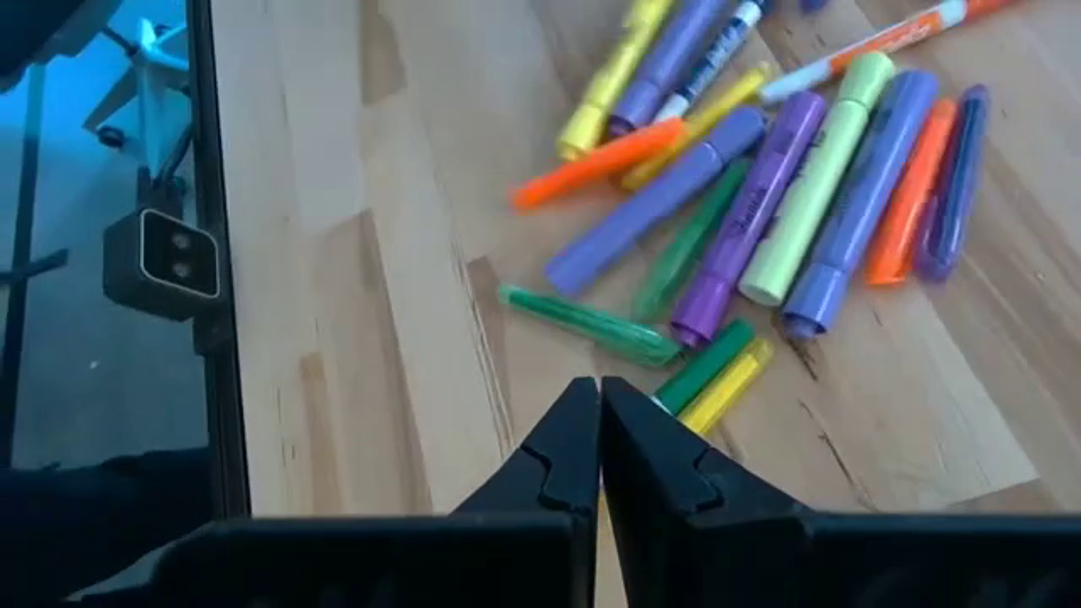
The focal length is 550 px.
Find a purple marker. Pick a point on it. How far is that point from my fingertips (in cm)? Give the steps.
Where the fingertips would meet: pixel (603, 398), depth ≈ 10.9 cm
Purple marker: pixel (696, 320), depth ≈ 21.8 cm
Ahead = object depth − fingertip depth = 21.8 − 10.9 = 10.9 cm
Right of the fingertips ≈ 4.8 cm
Down from the fingertips ≈ -1.2 cm
Total distance = √(ahead² + right² + down²) = √(10.9² + 4.8² + (-1.2)²) = 12.0 cm
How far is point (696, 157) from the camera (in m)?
0.24
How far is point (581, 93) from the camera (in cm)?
28.6
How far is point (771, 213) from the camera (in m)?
0.23
